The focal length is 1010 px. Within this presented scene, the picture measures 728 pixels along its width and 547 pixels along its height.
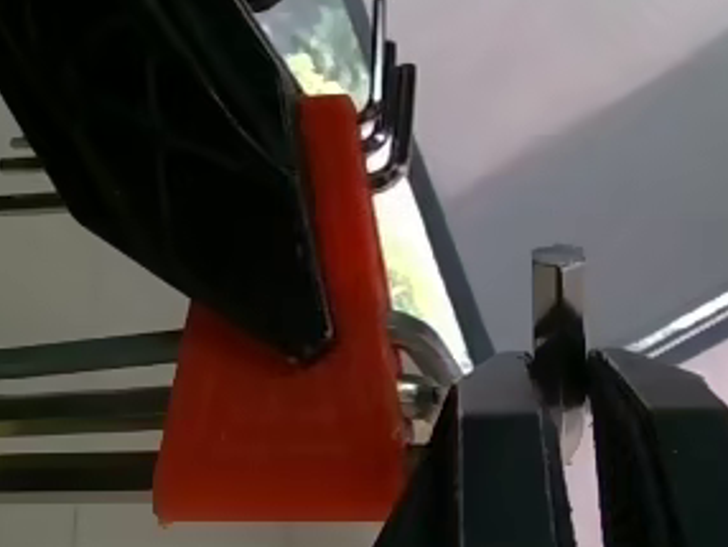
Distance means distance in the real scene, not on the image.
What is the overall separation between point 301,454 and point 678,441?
0.148 feet

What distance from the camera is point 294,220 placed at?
4.32 inches

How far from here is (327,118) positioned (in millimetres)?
121

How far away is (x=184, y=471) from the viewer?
0.351ft

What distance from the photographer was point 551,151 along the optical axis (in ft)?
3.163

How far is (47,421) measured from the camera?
0.111 meters

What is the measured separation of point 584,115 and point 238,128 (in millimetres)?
891

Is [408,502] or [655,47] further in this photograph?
[655,47]

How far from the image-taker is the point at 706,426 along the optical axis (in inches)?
2.91

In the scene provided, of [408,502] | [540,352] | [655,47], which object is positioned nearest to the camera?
[408,502]

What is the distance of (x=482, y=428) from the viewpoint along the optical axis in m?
0.077

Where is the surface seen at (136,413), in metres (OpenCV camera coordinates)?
(-0.024, 0.015, 0.109)

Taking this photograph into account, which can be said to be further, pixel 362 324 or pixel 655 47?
pixel 655 47

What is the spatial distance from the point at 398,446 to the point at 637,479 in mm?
37

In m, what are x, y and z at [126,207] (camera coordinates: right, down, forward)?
(-0.025, -0.007, 0.110)

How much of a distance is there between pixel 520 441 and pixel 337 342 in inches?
1.55

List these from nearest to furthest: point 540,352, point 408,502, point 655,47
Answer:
point 408,502
point 540,352
point 655,47

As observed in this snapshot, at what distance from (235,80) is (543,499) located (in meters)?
0.061

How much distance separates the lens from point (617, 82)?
95.7 cm

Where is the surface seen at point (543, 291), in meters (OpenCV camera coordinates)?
(0.018, 0.002, 0.100)

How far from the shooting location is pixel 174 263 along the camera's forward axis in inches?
4.38
